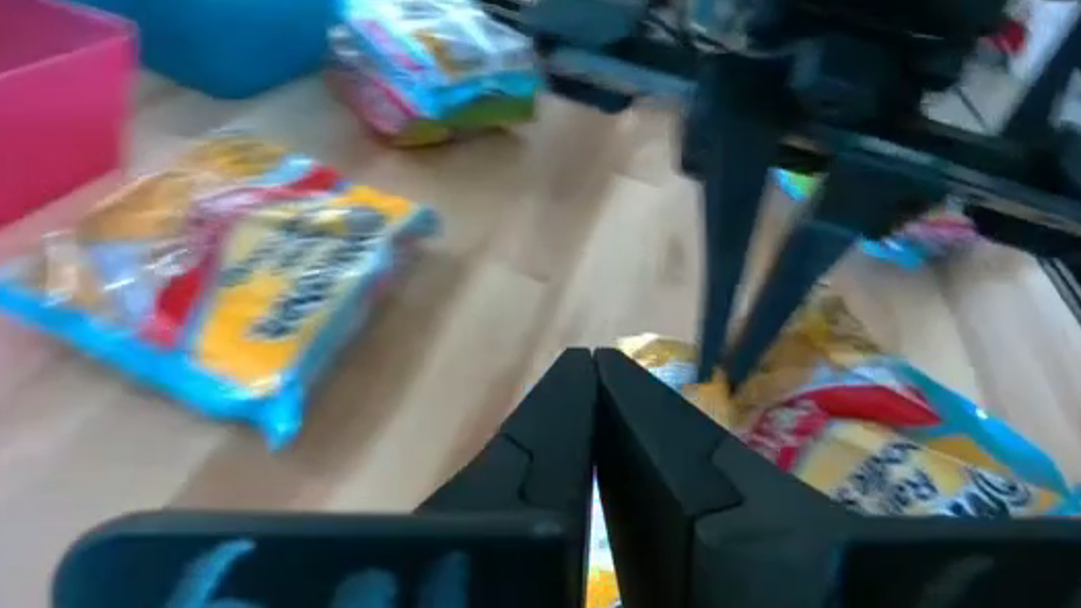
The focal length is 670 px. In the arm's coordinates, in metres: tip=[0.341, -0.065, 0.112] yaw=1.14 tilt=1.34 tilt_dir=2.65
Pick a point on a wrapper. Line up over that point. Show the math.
Wrapper: pixel (211, 281)
Going straight down, the gripper lands: below the image
Gap right in the image: about -0.111 m
Gap up in the image: about 0.116 m
Image right, in the arm's axes = (cos(yaw), sin(yaw)) = (cos(1.14), sin(1.14)) = (0.418, 0.909)
Image up, in the arm's axes = (-sin(yaw), cos(yaw)) = (-0.909, 0.418)
Move = gap right * image right + gap up * image up = -0.111 * (0.418, 0.909) + 0.116 * (-0.909, 0.418) = (-0.152, -0.052) m
Goal = tip + move = (0.341, -0.065) + (-0.152, -0.052) = (0.189, -0.117) m
Distance to move = sqrt((-0.152)^2 + (-0.052)^2) = 0.161 m
Lined up already (within 0.02 m)? 0.161 >= 0.02, so no
